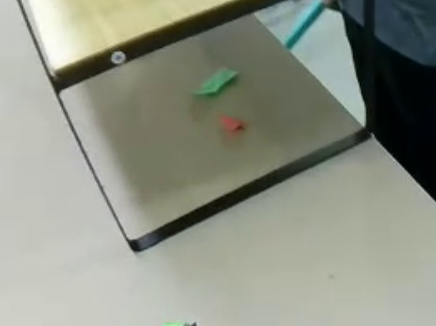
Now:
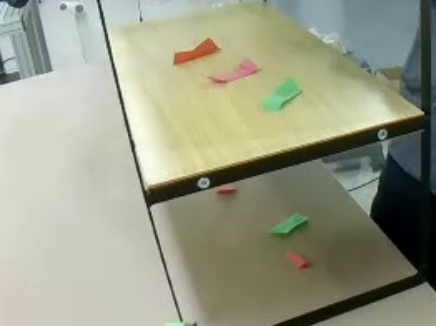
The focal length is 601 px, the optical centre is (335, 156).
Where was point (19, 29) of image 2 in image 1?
out of view
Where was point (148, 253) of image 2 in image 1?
[66, 132]
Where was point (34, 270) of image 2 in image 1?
out of view
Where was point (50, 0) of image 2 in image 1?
out of view
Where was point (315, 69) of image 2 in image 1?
out of view
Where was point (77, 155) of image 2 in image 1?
out of view
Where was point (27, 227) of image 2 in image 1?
out of view
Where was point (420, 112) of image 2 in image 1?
out of view
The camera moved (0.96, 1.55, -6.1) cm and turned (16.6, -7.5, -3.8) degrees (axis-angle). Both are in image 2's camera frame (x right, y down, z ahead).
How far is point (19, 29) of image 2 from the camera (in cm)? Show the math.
Match in image 1: out of view, so can't triangulate
Depth ≈ 202.0 cm
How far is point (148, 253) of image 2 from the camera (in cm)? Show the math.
Match in image 1: (66, 132)
Lens distortion: too large to triangulate
Depth ≈ 56.8 cm
